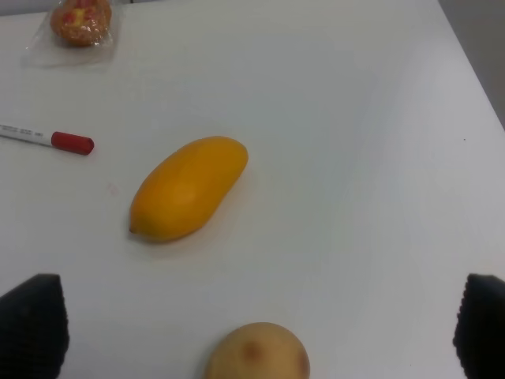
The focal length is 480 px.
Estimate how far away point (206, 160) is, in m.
0.41
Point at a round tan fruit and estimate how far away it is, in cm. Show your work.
Location: (262, 350)
Endpoints: (214, 350), (304, 350)
Span in the image = 304 - 214 = 90 px
Real span ~ 6.2 cm
Distance from the camera = focal length * real span / span in the image = 480 * 6.2 / 90 = 33.1 cm
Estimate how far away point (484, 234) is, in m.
0.42
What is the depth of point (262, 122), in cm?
50.5
